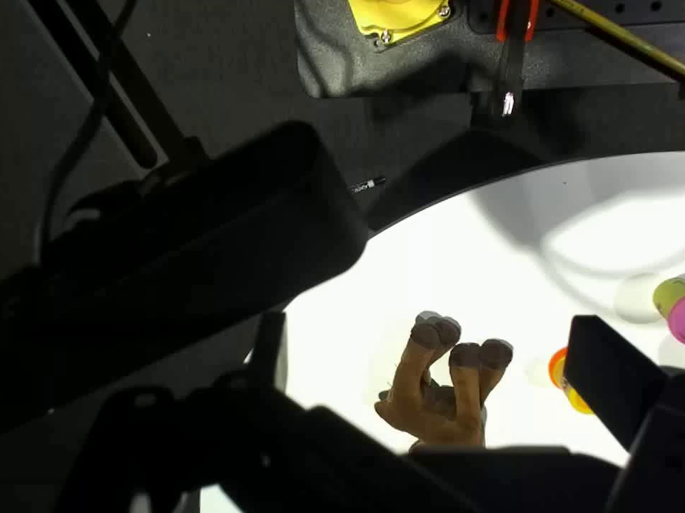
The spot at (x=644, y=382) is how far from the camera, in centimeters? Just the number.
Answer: 12.6
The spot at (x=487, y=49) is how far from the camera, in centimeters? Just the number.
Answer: 44.8
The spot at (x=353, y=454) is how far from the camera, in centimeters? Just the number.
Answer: 8.6
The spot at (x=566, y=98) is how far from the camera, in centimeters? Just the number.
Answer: 115.0
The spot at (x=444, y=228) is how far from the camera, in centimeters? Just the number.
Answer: 51.4
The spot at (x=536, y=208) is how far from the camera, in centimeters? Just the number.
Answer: 49.4
